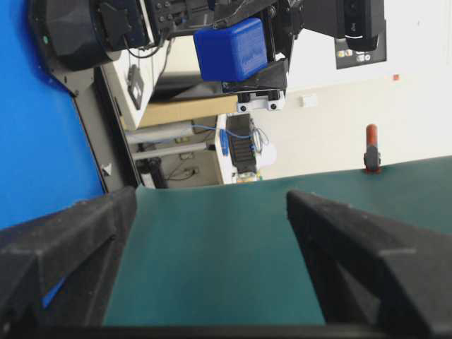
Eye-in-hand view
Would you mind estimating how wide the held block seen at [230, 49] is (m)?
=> Edge to edge, the held block seen at [230, 49] spans 0.053 m.
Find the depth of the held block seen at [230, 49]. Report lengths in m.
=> The held block seen at [230, 49] sits 0.321 m from the camera.
